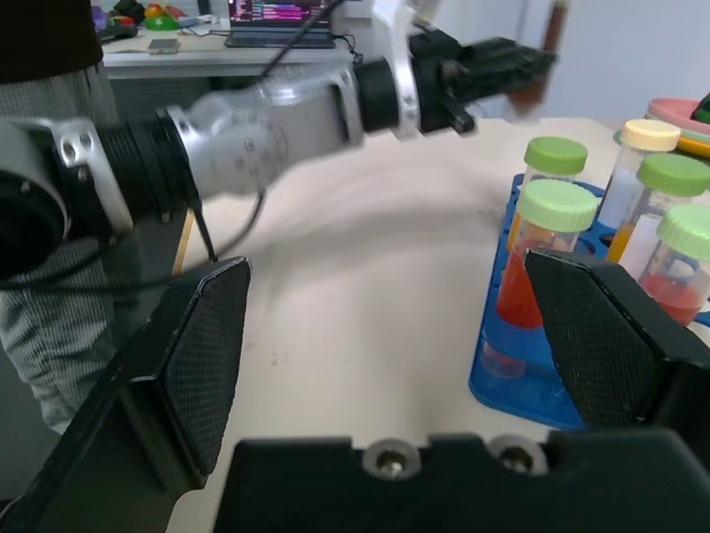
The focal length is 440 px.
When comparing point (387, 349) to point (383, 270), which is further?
point (383, 270)

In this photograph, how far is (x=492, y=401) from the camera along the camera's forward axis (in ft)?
0.781

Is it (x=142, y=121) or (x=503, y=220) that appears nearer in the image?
(x=142, y=121)

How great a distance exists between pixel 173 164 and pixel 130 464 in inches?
8.50

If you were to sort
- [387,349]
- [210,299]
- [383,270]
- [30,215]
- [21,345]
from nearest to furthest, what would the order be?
[210,299] < [30,215] < [387,349] < [383,270] < [21,345]

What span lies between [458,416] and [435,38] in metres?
0.230

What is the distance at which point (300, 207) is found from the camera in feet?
1.361

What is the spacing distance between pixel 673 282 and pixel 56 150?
0.991ft

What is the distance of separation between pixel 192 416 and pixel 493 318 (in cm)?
19.7

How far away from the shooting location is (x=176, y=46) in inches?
43.82

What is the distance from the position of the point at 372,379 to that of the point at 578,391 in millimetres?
180

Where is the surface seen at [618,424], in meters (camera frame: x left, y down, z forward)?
(-0.043, 0.026, 0.070)

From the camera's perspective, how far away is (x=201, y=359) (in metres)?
0.073

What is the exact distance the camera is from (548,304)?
9.5cm

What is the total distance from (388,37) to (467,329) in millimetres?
188

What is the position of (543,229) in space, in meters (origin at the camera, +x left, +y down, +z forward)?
(-0.087, -0.016, 0.199)

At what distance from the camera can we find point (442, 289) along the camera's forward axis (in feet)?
1.063

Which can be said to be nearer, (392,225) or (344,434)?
(344,434)

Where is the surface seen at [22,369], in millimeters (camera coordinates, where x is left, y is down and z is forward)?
(575, 184, 763)

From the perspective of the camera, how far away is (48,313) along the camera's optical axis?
2.366ft

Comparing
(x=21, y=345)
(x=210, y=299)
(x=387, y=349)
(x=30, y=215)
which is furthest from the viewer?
(x=21, y=345)

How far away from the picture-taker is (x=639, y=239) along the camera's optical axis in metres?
0.253

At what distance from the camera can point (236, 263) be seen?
95mm
